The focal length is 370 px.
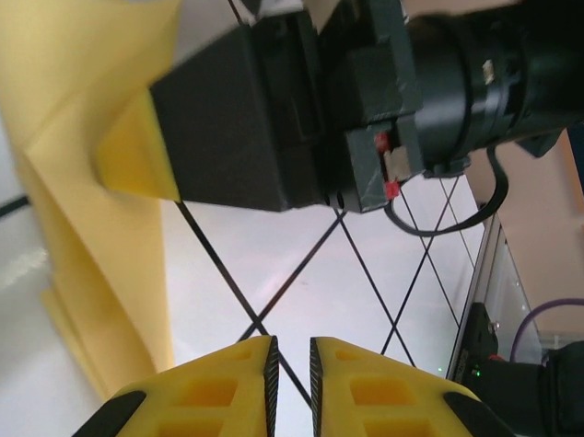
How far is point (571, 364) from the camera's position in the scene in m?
0.298

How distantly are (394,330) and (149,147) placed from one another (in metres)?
0.236

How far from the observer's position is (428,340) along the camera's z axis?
1.059ft

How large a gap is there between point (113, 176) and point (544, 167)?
56.8 centimetres

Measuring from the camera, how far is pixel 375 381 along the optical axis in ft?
0.229

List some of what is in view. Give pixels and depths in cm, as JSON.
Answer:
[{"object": "paper", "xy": [98, 274], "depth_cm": 13.2}]

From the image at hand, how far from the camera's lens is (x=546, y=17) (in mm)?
132

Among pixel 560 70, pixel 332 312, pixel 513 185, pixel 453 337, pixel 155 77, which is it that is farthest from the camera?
pixel 513 185

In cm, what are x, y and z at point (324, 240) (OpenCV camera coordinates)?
(2.1, 1.4, 23.5)

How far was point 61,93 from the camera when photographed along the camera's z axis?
0.436 feet

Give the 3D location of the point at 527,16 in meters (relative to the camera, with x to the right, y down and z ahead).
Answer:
(0.085, -0.073, 0.132)

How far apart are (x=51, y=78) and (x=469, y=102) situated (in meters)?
0.151

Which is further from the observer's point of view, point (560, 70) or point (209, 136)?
point (560, 70)

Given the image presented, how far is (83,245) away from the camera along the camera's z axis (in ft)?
0.426

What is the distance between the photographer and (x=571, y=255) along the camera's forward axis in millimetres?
555

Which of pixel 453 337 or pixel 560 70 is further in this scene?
pixel 453 337

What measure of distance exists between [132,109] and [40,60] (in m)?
0.051

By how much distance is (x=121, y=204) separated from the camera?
0.142 metres
